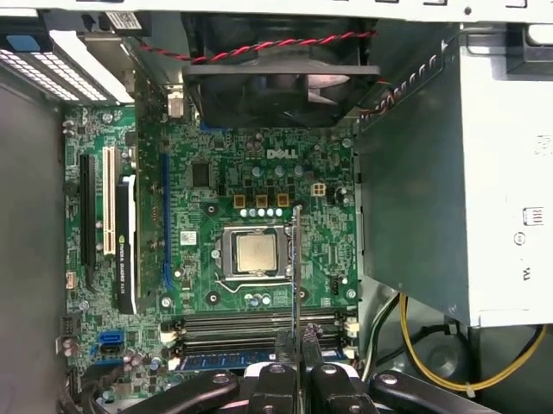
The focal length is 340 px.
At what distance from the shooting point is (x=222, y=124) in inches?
9.18

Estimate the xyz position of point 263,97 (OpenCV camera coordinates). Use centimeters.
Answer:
(-0.6, -6.4, 19.3)

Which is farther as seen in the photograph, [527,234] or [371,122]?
[371,122]

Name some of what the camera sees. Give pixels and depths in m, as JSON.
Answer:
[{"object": "square metal processor socket", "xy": [256, 252], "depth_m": 0.287}, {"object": "black case fan", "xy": [276, 86], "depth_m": 0.182}, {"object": "green motherboard", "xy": [259, 172], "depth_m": 0.294}]

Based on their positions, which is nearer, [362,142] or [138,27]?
[138,27]

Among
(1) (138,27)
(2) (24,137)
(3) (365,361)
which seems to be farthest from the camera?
(3) (365,361)

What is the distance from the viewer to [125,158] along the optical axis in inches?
11.13

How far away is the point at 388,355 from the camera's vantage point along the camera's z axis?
310 mm

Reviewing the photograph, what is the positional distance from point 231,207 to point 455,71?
0.190 m

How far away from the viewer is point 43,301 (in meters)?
0.255

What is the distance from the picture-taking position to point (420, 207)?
204mm

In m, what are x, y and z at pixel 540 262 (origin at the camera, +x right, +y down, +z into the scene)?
(0.127, 0.024, 0.162)

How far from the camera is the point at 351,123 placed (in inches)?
11.84

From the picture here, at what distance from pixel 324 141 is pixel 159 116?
139mm

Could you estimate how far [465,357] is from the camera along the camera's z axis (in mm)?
315

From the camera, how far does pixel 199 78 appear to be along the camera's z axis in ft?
0.511

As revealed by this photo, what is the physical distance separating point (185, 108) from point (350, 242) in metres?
0.178

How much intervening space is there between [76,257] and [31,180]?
70 mm
